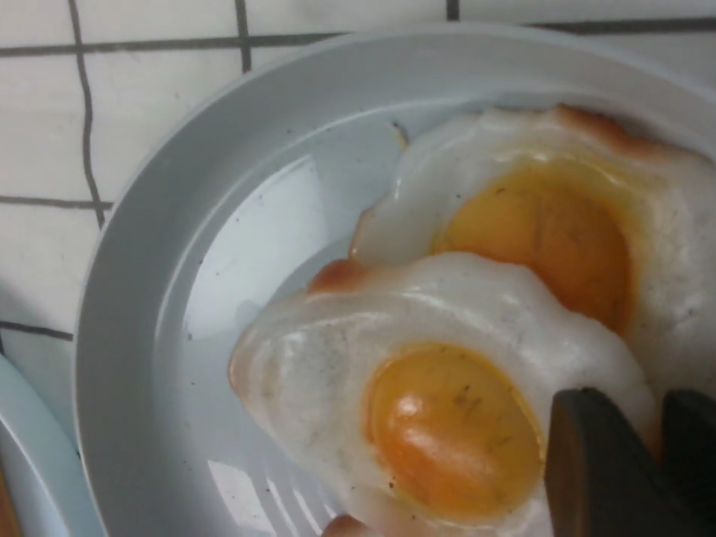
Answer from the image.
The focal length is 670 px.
**Question:** What's the camera depth reading for the point at <368, 510>? (in mm) Reply in plain English.
**Answer:** The z-distance from the camera to the point at <368, 510> is 145 mm.

**Question:** So how far away from us is the point at <637, 163> in this picture? (in mm) Reply in plain English.
**Answer:** The estimated depth of the point at <637, 163> from the camera is 121 mm.

**Question:** camera to the point at <638, 183> longer than camera to the point at <36, 187>? Yes or no?
**Answer:** no

